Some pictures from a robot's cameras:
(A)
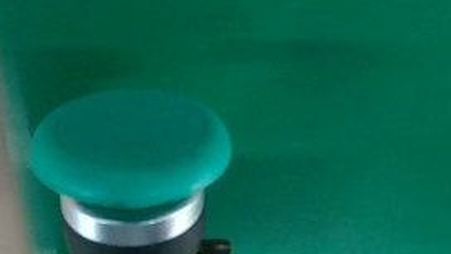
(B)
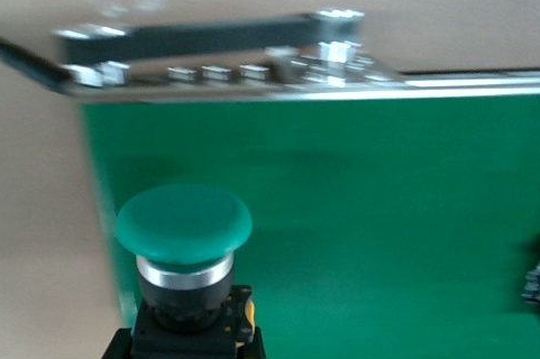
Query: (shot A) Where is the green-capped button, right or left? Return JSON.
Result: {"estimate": "left"}
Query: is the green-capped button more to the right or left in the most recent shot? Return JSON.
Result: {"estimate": "left"}
